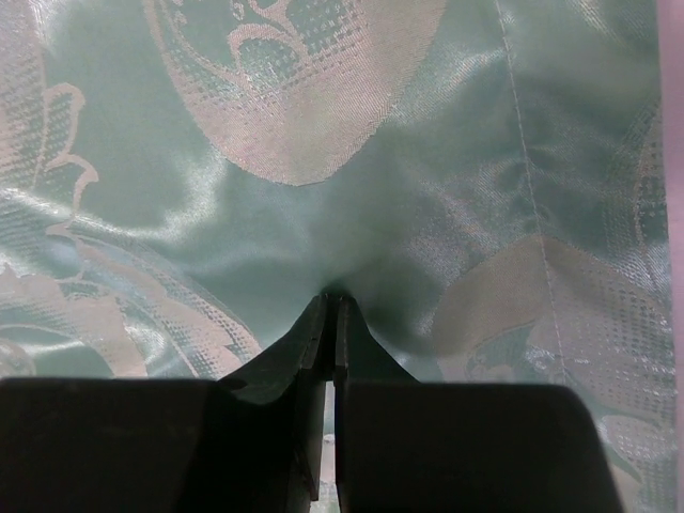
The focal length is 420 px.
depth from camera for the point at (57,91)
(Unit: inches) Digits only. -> 5.1
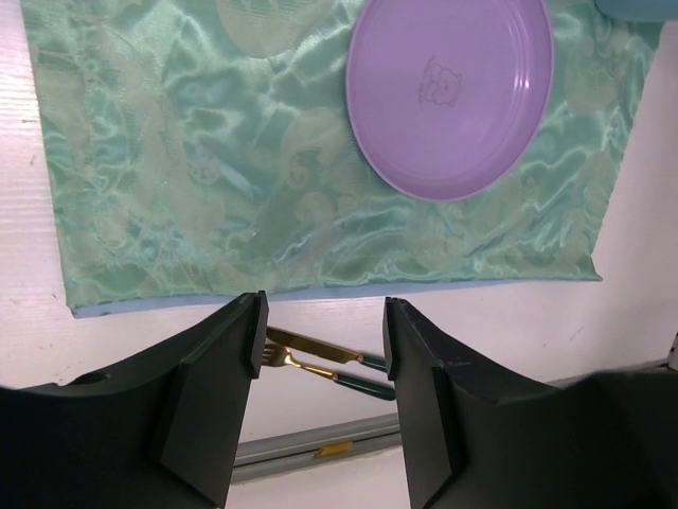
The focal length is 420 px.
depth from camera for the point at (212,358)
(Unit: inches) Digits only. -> 3.9
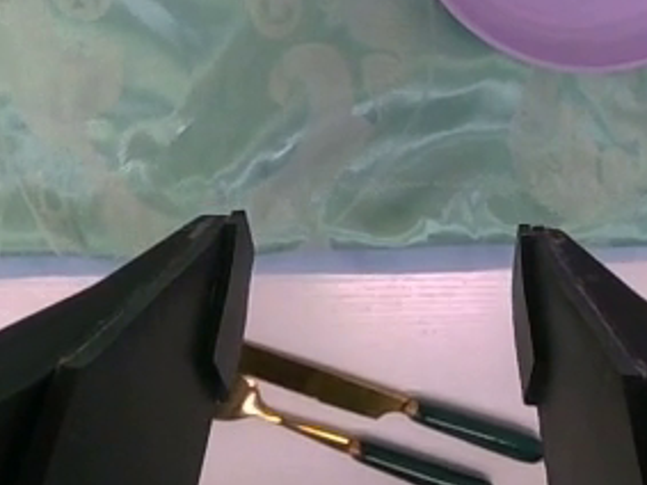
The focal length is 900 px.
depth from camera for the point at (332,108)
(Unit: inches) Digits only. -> 14.1
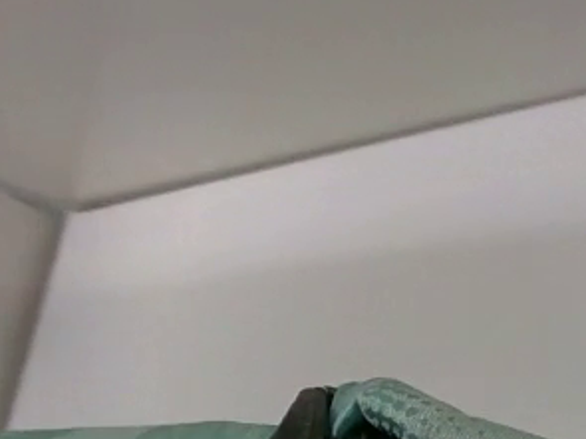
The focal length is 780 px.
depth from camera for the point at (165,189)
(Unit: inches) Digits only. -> 36.5
